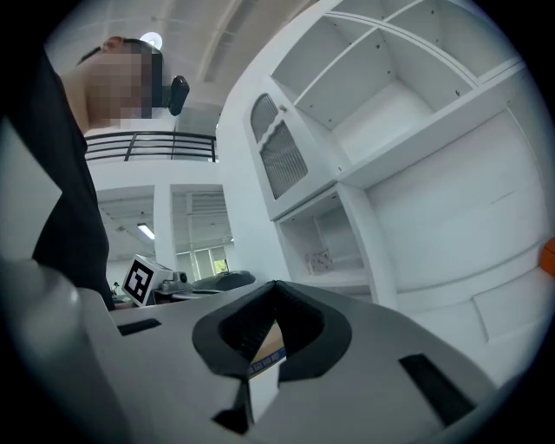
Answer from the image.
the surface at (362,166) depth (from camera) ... 25.2 centimeters
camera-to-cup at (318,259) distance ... 56.0 centimeters
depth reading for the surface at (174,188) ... 168.6 centimeters
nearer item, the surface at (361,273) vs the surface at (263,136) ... The surface at (361,273)
